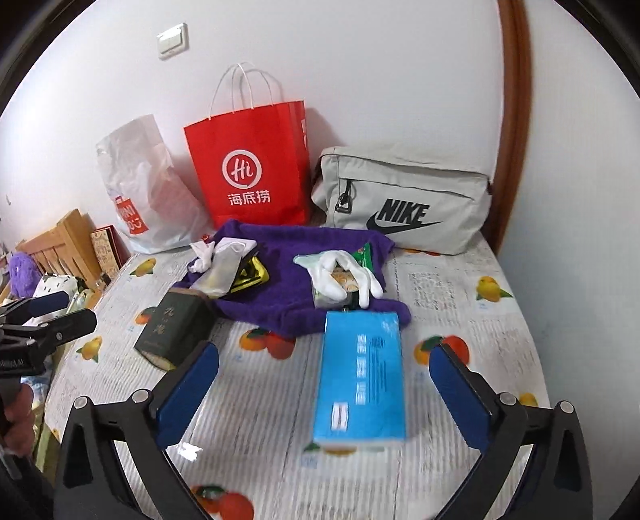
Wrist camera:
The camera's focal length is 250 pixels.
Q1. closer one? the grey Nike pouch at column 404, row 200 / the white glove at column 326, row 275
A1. white glove

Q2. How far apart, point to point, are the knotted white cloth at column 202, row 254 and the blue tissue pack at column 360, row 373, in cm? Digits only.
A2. 35.8

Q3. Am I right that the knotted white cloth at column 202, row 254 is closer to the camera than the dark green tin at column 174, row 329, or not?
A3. no

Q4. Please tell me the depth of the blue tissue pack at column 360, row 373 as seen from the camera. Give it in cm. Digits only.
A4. 22.8

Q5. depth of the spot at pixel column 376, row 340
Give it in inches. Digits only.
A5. 10.1

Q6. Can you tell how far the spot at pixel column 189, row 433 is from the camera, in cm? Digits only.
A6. 22.4

